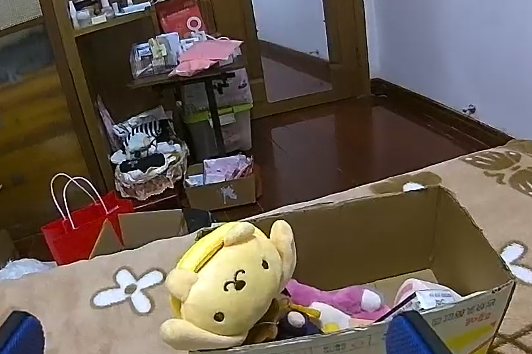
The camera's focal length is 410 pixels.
[request] I'm about to grab the yellow plush located at (233, 271). How wide is it, in centimetres? Round it. Leave out the unit.
[reply] 6
[request] What's the camera's distance to the yellow plush located at (233, 271), in centimetres? Round it. Leave out the unit.
[reply] 25
[request] What is the depth value of the cardboard box located at (380, 241), in centimetres? Round it. Leave out the unit.
[reply] 38
